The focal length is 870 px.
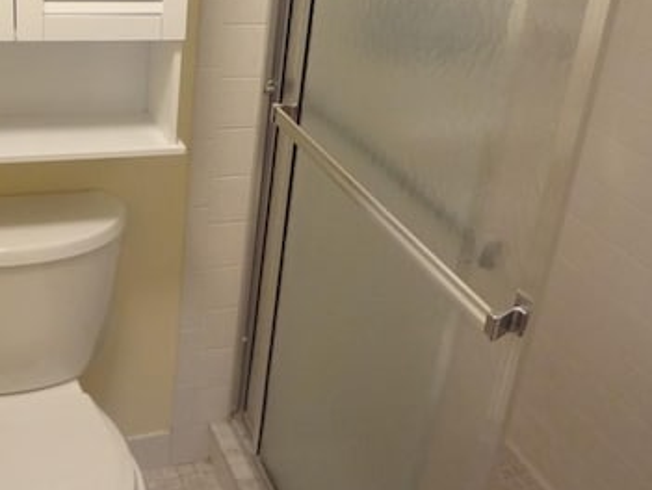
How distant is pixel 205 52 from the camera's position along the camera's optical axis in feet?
5.31

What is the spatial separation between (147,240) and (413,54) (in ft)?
2.58

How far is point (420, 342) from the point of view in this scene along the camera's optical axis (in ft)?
4.14

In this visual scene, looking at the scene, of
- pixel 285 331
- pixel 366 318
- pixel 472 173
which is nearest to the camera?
pixel 472 173

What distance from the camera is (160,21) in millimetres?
1390

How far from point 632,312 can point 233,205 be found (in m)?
0.84

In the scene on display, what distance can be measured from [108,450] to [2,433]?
0.19 metres

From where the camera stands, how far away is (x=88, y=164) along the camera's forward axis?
164cm

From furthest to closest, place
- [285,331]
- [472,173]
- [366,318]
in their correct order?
[285,331], [366,318], [472,173]

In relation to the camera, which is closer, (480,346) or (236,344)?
(480,346)

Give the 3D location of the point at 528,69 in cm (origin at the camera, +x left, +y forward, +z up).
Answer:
(-22, 97, 20)

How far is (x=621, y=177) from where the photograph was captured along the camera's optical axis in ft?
5.90

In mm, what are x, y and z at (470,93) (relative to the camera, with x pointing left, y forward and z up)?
(-179, 1085, 189)

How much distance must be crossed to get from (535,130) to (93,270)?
3.02ft

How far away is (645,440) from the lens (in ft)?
5.99

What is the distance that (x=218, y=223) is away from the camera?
1.81 meters

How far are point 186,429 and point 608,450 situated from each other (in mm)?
925

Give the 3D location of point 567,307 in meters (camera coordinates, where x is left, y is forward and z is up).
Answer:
(-0.53, 2.00, -0.13)

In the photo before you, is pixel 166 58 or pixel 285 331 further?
pixel 285 331

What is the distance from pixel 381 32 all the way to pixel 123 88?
1.80 feet

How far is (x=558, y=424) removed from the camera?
6.79 feet

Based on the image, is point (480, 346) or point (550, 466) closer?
point (480, 346)

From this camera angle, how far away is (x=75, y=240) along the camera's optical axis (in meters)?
1.52
